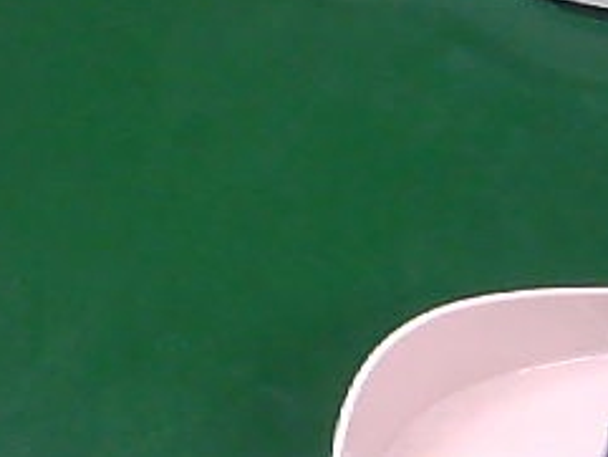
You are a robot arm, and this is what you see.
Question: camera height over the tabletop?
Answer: Approx. 40 cm.

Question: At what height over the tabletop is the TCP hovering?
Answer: Approx. 29 cm.

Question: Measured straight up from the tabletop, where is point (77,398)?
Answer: Approx. 0 cm.

